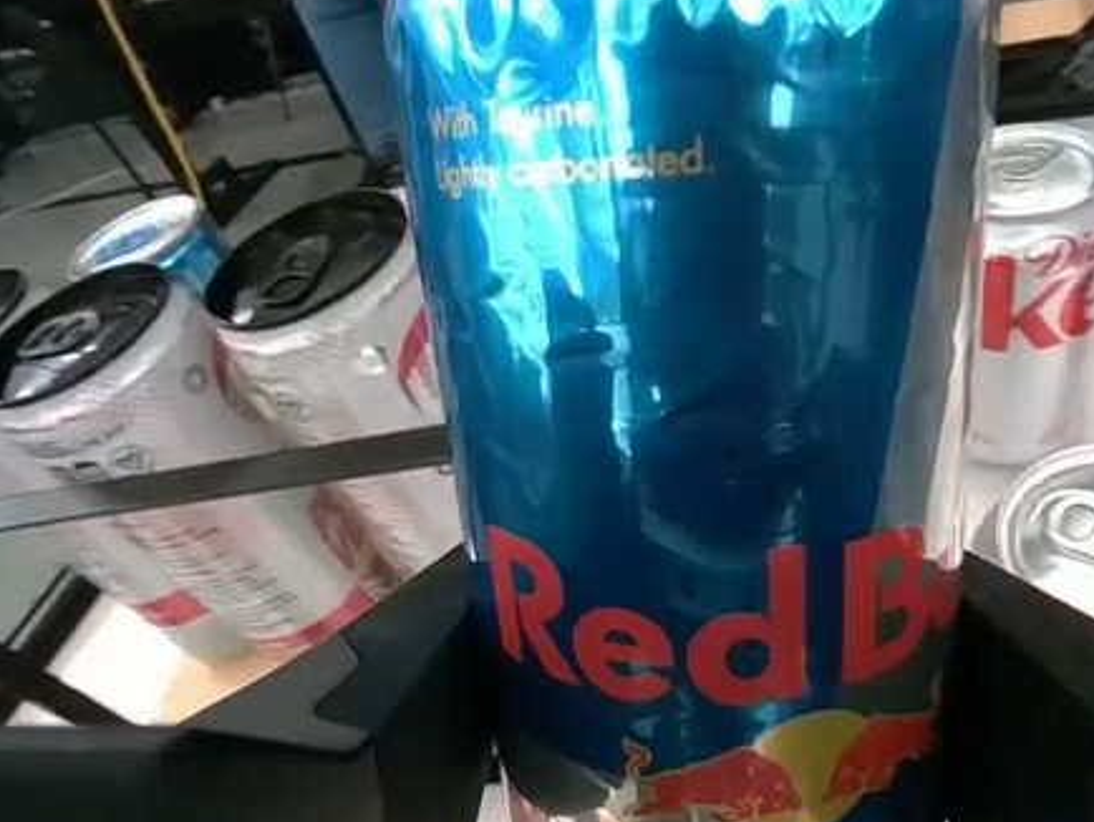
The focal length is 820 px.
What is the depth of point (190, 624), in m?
0.30
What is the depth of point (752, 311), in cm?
6.0
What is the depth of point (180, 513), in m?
0.21
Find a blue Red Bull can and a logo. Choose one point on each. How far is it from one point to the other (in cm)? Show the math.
Blue Red Bull can: pixel (696, 127), depth ≈ 5.6 cm
Logo: pixel (1067, 263), depth ≈ 25.8 cm
Offset across the image ≈ 14.4 cm
Depth offset = 25.8 - 5.6 = 20.2 cm
Straight-line distance = √(offset across the image² + depth offset²) = √(14.4² + 20.2²) = 24.8 cm
